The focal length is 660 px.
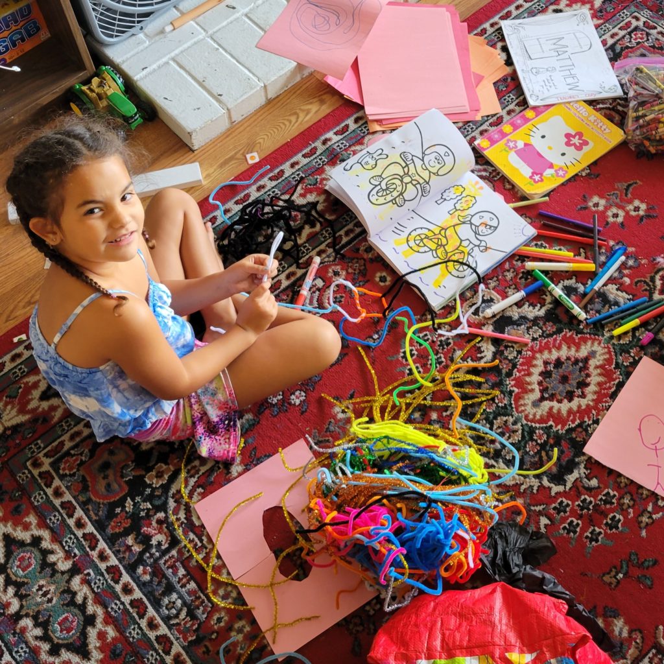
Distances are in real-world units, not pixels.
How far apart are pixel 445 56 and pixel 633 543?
3.61 ft

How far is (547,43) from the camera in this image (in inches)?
61.1

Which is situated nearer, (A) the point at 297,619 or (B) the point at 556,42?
(A) the point at 297,619

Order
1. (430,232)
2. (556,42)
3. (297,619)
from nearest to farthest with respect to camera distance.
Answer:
(297,619), (430,232), (556,42)

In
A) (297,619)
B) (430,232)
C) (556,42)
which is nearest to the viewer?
(297,619)

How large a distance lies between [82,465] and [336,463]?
45 cm

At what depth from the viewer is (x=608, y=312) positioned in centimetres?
125

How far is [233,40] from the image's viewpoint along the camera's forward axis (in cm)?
151

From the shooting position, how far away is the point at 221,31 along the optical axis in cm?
152

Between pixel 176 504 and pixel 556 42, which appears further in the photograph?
pixel 556 42

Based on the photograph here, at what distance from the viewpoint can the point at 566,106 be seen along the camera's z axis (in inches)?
57.7

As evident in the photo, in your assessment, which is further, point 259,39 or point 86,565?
point 259,39

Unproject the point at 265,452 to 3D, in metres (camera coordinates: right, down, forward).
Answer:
(-0.12, 0.21, 1.16)

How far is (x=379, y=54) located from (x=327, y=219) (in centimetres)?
46

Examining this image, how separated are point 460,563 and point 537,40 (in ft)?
4.00

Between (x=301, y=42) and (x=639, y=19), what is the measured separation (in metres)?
0.81

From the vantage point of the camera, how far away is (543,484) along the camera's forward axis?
112cm

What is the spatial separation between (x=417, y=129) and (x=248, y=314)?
601 millimetres

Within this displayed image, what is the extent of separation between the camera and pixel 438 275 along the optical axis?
1.27 m

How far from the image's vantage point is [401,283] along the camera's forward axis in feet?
4.21

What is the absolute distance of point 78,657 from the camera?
1.02m

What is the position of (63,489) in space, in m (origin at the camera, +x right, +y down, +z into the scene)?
(-0.46, 0.27, 1.14)

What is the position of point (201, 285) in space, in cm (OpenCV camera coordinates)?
(-21, -8, 108)
